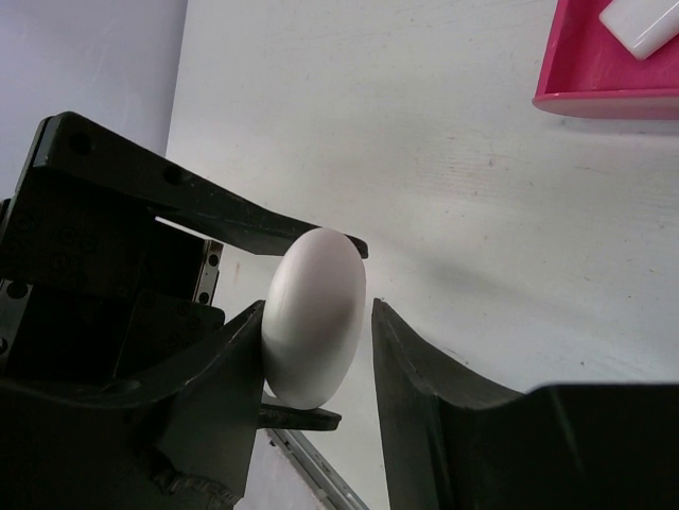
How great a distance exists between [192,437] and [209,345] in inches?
1.37

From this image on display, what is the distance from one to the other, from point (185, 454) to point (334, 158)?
0.362 m

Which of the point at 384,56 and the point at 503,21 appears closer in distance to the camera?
the point at 503,21

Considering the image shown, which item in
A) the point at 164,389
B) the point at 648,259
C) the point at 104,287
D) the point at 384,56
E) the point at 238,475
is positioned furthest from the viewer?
the point at 384,56

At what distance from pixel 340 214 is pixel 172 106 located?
2.087ft

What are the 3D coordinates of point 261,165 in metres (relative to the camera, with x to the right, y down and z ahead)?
(-0.097, -0.119, 0.515)

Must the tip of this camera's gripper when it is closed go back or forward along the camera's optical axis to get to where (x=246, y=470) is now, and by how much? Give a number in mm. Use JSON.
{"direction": "back", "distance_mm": 44}

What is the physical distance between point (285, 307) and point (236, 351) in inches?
1.24

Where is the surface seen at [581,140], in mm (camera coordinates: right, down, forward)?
(134, -67, 227)

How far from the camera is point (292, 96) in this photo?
46.8cm

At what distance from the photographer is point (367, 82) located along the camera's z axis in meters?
0.370

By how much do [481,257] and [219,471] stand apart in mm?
229

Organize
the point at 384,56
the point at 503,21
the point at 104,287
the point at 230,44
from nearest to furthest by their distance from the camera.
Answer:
the point at 104,287 < the point at 503,21 < the point at 384,56 < the point at 230,44

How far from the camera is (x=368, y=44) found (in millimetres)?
371

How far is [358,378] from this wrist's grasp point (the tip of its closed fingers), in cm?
22.6

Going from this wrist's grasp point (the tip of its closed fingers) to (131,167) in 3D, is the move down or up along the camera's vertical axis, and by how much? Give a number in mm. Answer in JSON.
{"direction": "up", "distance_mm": 51}

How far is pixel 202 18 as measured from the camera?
72.1cm

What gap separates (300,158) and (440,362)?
1.269 feet

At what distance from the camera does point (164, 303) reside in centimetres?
18.4

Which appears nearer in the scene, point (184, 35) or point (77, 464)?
point (77, 464)

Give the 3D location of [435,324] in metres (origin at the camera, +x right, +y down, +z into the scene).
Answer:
(0.069, 0.045, 0.298)

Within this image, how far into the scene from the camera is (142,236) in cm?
17.5

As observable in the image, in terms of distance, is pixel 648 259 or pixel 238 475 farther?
pixel 648 259

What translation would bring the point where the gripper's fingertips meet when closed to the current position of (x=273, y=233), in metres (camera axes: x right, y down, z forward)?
(-0.020, -0.028, 0.016)

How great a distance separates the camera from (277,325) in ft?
0.416

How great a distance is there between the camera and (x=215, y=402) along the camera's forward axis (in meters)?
0.078

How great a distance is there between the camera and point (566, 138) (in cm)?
23.4
